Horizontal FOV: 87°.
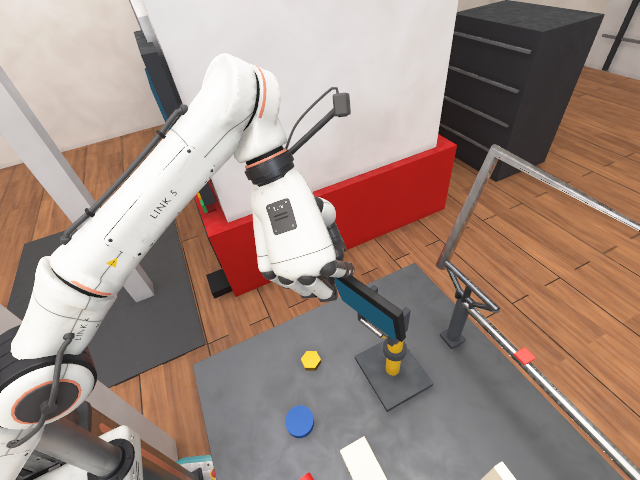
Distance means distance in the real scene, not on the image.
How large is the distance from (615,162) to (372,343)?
315.1 centimetres

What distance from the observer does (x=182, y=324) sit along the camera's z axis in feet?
6.879

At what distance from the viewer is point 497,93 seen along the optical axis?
98.60 inches

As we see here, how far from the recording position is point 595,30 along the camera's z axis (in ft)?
7.394

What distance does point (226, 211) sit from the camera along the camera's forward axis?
73.50 inches

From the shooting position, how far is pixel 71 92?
3.768 m

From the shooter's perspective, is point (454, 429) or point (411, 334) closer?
point (454, 429)

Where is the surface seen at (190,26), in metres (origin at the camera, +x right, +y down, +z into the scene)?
(-0.496, -0.818, 1.298)

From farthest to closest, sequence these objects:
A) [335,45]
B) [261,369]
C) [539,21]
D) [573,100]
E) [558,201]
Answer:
[573,100] > [558,201] > [539,21] > [335,45] > [261,369]

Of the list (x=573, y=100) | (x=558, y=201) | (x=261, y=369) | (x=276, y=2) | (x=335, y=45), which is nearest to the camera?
(x=261, y=369)

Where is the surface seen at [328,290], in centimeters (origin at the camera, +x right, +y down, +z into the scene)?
(1.2, 7.0, 46.6)

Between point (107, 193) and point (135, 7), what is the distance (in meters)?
1.619

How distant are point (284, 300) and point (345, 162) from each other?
941 millimetres

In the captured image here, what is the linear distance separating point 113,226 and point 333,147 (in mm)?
1661

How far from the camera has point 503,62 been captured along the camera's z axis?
237.1cm

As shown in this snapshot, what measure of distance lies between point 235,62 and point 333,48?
1.413m

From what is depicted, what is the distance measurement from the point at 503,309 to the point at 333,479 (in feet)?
5.252

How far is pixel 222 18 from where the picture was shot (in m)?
1.327

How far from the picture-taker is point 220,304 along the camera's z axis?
219.4 cm

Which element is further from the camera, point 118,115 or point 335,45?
point 118,115

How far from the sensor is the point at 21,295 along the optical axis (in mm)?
2410

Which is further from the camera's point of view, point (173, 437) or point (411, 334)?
point (173, 437)

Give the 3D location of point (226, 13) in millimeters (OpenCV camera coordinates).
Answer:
(-365, -885, 1323)
